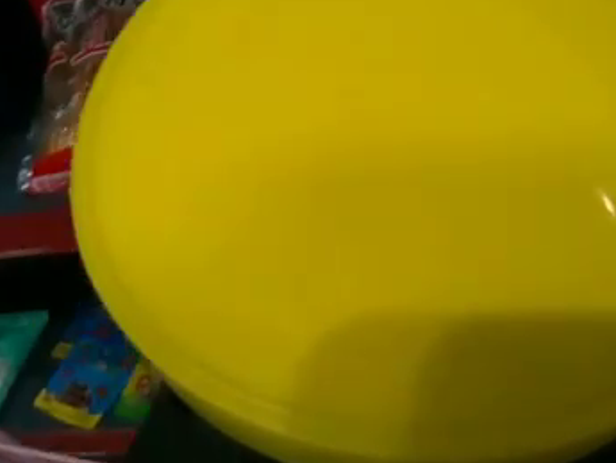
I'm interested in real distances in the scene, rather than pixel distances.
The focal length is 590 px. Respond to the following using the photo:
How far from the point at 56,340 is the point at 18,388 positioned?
92 mm

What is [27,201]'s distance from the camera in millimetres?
557

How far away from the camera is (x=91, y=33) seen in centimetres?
55.5

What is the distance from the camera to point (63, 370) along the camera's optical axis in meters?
0.886

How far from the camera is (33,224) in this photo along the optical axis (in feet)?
1.791

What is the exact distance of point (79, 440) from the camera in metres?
0.844

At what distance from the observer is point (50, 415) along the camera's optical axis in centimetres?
87.7

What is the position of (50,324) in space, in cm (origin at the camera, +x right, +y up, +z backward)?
(-44.0, -16.2, -101.0)

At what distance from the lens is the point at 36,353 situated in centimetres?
98.2

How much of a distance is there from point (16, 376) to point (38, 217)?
1.751ft

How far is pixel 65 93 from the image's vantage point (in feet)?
1.810

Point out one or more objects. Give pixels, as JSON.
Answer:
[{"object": "yellow-lidded can", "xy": [416, 197]}]

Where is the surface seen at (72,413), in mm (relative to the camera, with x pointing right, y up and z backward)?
(-342, -267, -847)
